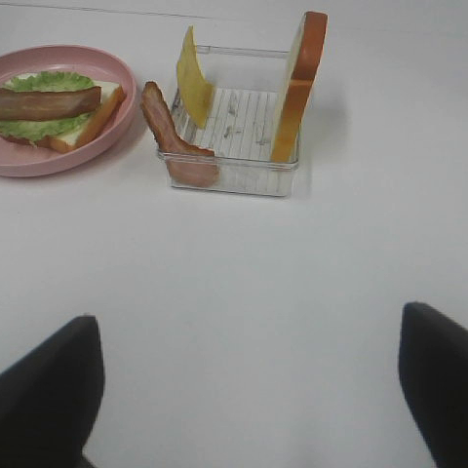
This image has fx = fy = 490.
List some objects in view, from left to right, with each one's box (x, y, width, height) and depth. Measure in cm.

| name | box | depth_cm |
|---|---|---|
| bacon strip | [140, 82, 79, 105] | 43.5 |
| clear plastic container | [158, 46, 142, 151] | 53.9 |
| yellow cheese slice | [176, 26, 38, 103] | 54.1 |
| bread slice | [271, 12, 57, 150] | 40.5 |

